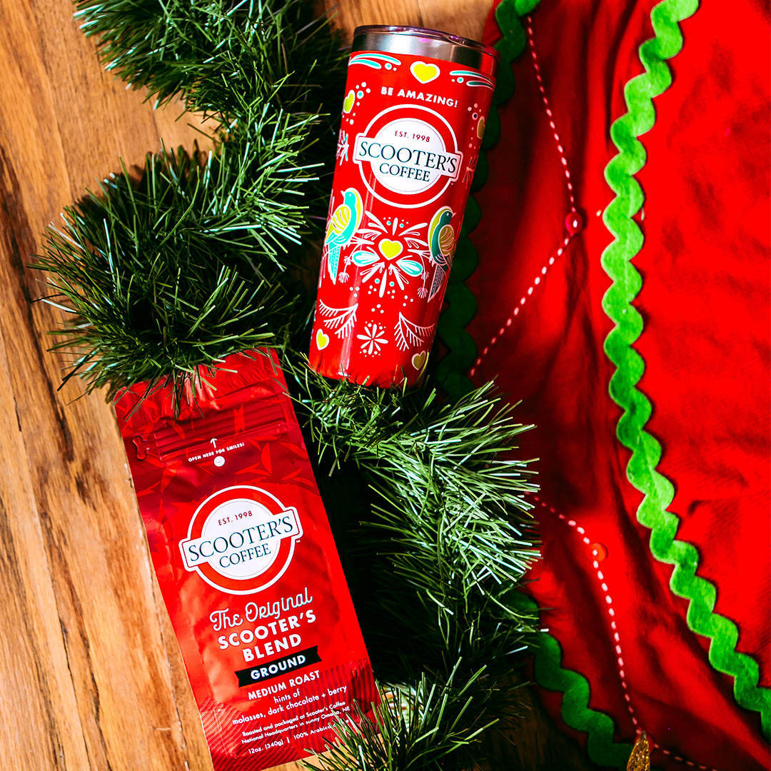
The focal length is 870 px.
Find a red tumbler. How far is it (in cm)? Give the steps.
Position in the image: (396, 199)
Endpoints: (363, 384), (430, 29)
Apparent size = sqrt((430 - 363)^2 + (384 - 29)^2) = 361 px
Real size: about 19.4 cm
Depth = focal length * real size / apparent size = 870 * 19.4 / 361 = 46.8 cm
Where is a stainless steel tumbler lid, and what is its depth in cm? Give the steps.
Position in the image: (427, 46)
Endpoints: (353, 32), (500, 57)
Apparent size = sqrt((500 - 353)^2 + (57 - 32)^2) = 149 px
Real size: about 7.6 cm
Depth = focal length * real size / apparent size = 870 * 7.6 / 149 = 44.4 cm
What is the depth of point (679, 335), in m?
0.55
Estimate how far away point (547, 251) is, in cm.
55.4
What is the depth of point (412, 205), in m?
0.46
